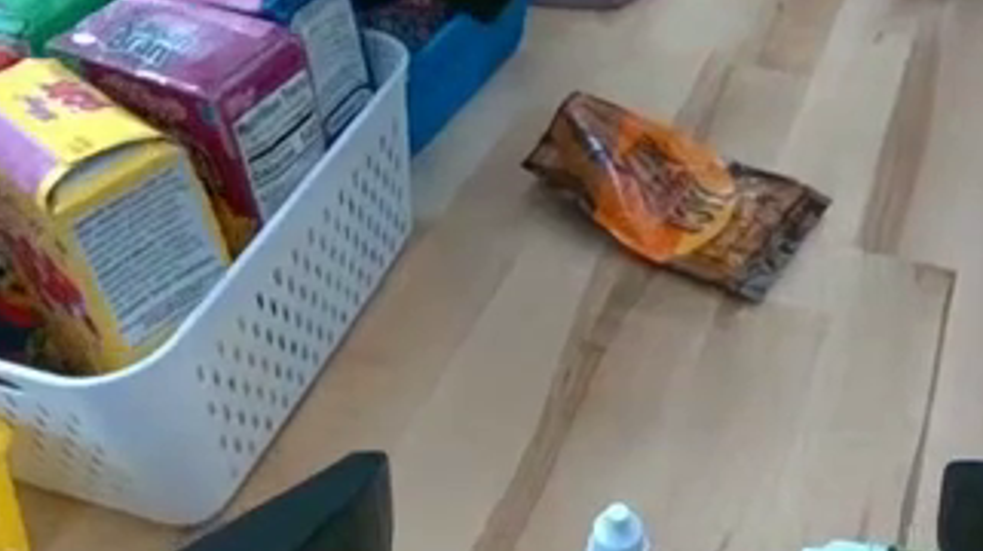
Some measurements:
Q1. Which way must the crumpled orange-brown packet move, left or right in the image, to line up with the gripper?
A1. Left

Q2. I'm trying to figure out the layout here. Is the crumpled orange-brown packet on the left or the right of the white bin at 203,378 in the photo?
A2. Right

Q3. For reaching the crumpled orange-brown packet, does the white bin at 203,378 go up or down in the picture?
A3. Up

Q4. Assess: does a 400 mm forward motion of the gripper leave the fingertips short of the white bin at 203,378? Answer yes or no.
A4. No

